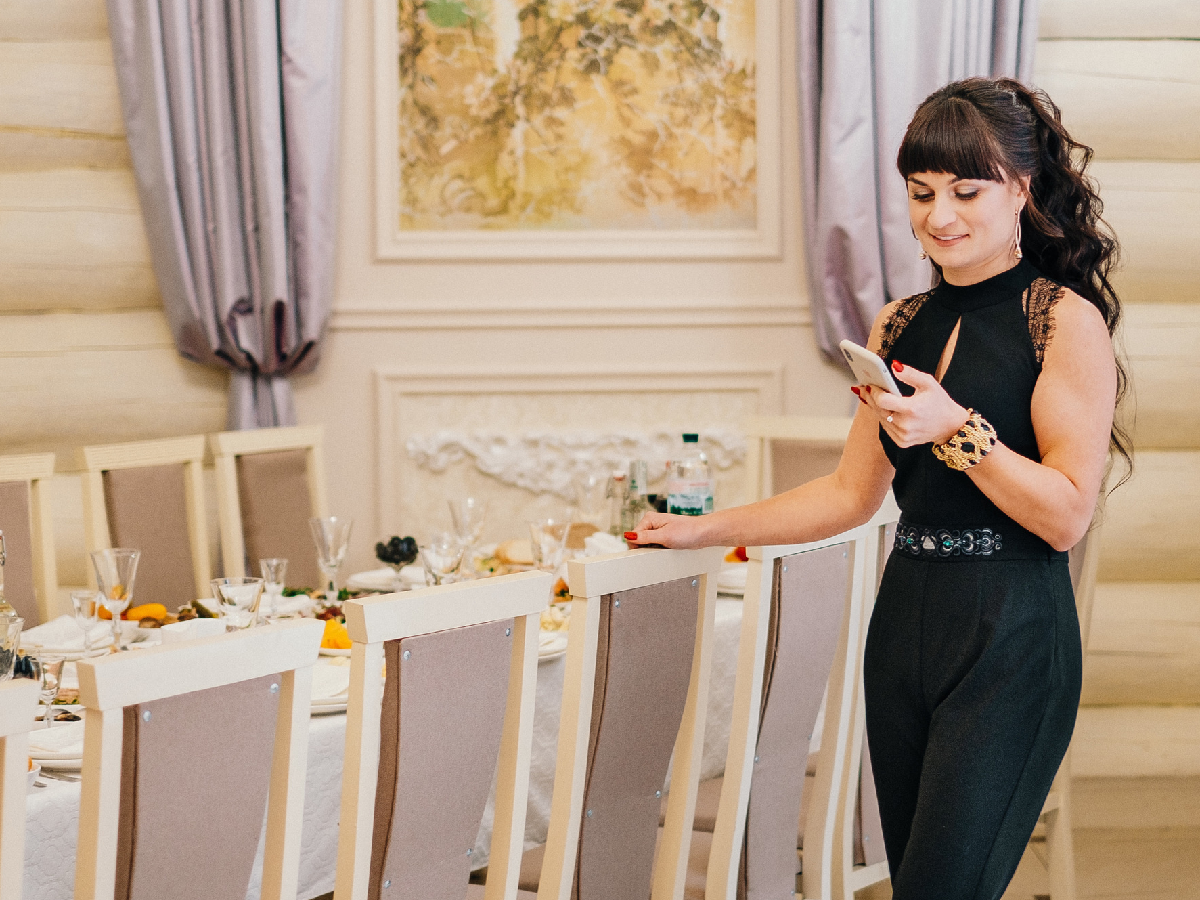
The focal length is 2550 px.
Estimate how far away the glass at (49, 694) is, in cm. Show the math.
Opposite edges: (52, 652), (48, 727)
Real size ≈ 10.6 cm
Apparent size = √((52 − 48)² + (727 − 652)²) = 75 px
Depth = focal length × real size / apparent size = 2550 × 10.6 / 75 = 360.4 cm
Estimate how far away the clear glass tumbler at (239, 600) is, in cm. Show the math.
Opposite edges: (236, 577), (236, 630)
Real size ≈ 9.3 cm
Apparent size = 630 − 577 = 53 px
Depth = focal length × real size / apparent size = 2550 × 9.3 / 53 = 447.5 cm
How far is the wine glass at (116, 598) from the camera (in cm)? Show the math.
Opposite edges: (94, 551), (118, 650)
Real size ≈ 17.2 cm
Apparent size = √((118 − 94)² + (650 − 551)²) = 102 px
Depth = focal length × real size / apparent size = 2550 × 17.2 / 102 = 430.0 cm
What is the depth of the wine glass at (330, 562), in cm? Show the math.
Opposite edges: (348, 518), (332, 602)
Real size ≈ 16.5 cm
Apparent size = √((348 − 332)² + (602 − 518)²) = 86 px
Depth = focal length × real size / apparent size = 2550 × 16.5 / 86 = 489.2 cm
